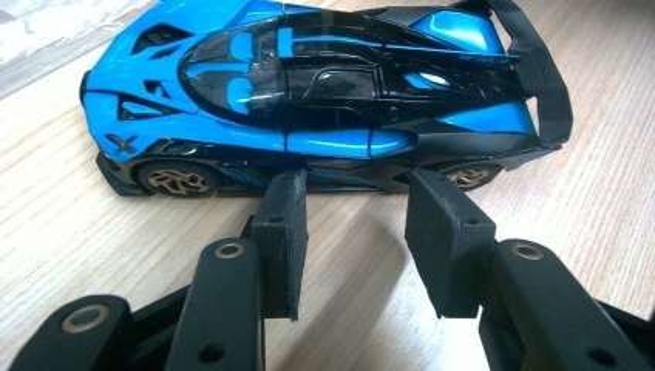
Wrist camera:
What's the 3D distance point [78, 195] to point [144, 173]? -> 0.036 metres
Find the depth of point [434, 163]. -> 0.093 metres
What's the z-distance of point [144, 173] from the camera? -> 0.089 metres
Report the depth value at point [91, 274]. -> 0.098 metres
Can you estimate how far point [196, 127] is from point [91, 274]? -> 0.056 metres
Point [502, 319] nearer to the lens than point [413, 211]? Yes or no? -> yes
Not the pixel distance, the real one: how far is point [434, 163] from point [413, 211]? -> 0.015 metres
Work out how far point [196, 127] is from the camera's viewpoint. -> 0.085 metres
